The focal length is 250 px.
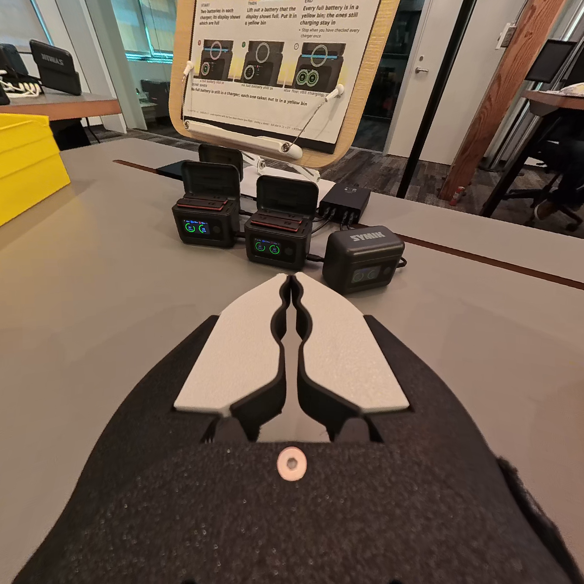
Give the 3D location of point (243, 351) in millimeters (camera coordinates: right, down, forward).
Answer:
(-16, 19, 80)

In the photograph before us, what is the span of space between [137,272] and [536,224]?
2837 millimetres

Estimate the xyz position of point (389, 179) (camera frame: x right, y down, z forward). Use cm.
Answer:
(106.4, -122.3, 266.7)

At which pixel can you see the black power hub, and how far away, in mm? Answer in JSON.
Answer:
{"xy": [344, 197], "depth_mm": 420}

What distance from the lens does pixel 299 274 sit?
0.122 metres

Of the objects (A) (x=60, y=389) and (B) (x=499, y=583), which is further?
(A) (x=60, y=389)

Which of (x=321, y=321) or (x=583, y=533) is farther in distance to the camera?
(x=583, y=533)

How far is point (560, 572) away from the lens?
40 mm

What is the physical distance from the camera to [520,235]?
412mm

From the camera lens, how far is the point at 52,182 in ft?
1.341

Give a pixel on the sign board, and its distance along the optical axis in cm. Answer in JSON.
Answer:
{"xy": [268, 79], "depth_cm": 33.6}

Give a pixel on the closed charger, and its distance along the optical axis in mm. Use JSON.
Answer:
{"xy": [363, 257], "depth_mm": 244}

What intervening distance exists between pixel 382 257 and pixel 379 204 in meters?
0.265

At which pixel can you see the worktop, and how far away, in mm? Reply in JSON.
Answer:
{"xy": [95, 284], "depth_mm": 269}

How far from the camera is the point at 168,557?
0.038 m

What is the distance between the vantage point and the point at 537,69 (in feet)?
8.303

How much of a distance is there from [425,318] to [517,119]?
419.2cm

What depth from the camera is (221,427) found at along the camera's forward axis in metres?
0.059

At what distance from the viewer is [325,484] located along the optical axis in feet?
0.153

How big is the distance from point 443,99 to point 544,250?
3.604m

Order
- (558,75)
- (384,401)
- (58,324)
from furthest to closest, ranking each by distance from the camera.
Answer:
(558,75) → (58,324) → (384,401)
